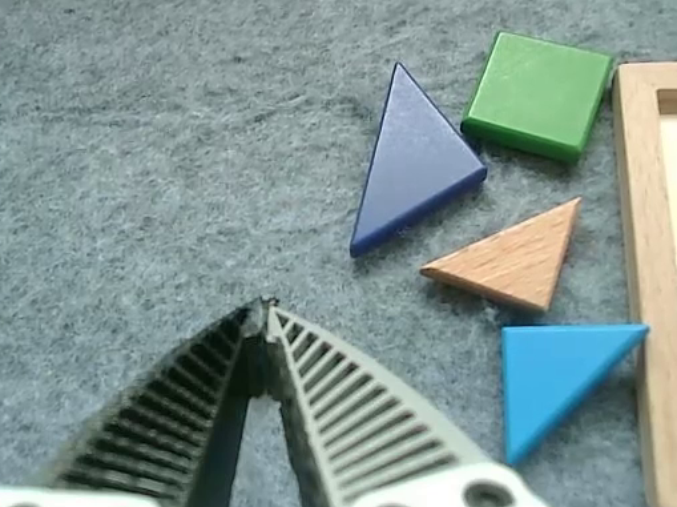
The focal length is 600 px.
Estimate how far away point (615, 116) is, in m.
0.17
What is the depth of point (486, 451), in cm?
15.3
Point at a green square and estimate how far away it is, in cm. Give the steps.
Pixel: (536, 96)
Opposite edges: (481, 79), (596, 111)
Size in pixels = √((596 - 481)² + (111 - 79)²) = 119 px
Actual size ≈ 3.3 cm
Depth = focal length × actual size / size in pixels = 600 × 3.3 / 119 = 16.6 cm
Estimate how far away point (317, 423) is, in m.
0.09
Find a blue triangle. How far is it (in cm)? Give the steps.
Pixel: (424, 165)
Opposite edges: (371, 158), (478, 185)
Size in pixels = √((478 - 371)² + (185 - 158)²) = 110 px
Actual size ≈ 3.2 cm
Depth = focal length × actual size / size in pixels = 600 × 3.2 / 110 = 17.5 cm
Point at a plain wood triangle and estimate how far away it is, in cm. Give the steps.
Pixel: (510, 268)
Opposite edges: (499, 233), (532, 308)
Size in pixels = √((532 - 499)² + (308 - 233)²) = 82 px
Actual size ≈ 2.2 cm
Depth = focal length × actual size / size in pixels = 600 × 2.2 / 82 = 16.1 cm
